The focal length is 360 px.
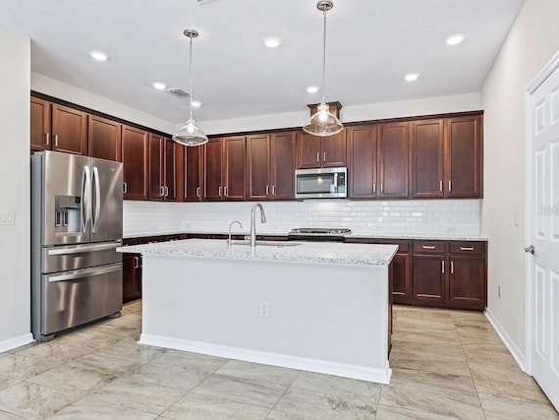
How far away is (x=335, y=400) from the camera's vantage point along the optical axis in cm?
223

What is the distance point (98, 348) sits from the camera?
312cm

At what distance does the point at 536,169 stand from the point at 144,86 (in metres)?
4.03

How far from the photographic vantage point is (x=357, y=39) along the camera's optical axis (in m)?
3.20

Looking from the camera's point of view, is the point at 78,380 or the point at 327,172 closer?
the point at 78,380

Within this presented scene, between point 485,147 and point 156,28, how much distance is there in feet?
12.1

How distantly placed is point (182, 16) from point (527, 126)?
270cm

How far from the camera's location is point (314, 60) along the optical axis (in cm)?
363

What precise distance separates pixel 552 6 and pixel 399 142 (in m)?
2.67

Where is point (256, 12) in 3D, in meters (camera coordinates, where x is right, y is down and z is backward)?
(-0.17, -1.51, -2.79)

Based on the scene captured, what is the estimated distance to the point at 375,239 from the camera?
4.60 metres

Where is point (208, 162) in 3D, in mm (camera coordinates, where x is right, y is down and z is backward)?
(-1123, -750, -5809)

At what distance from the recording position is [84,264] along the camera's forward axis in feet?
12.1

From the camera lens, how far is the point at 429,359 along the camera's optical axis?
9.37ft

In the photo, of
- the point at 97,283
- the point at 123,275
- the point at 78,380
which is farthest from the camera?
the point at 123,275

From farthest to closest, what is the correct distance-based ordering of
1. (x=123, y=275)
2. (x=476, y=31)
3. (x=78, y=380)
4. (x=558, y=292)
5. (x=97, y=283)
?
(x=123, y=275), (x=97, y=283), (x=476, y=31), (x=78, y=380), (x=558, y=292)

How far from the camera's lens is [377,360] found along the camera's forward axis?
2.49 m

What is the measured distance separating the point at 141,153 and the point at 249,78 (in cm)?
205

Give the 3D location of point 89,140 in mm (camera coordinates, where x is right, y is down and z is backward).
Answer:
(-2244, -826, -4336)

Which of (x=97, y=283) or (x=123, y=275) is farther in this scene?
(x=123, y=275)

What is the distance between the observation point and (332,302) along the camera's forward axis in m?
2.60

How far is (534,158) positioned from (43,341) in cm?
422

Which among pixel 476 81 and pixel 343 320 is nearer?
pixel 343 320
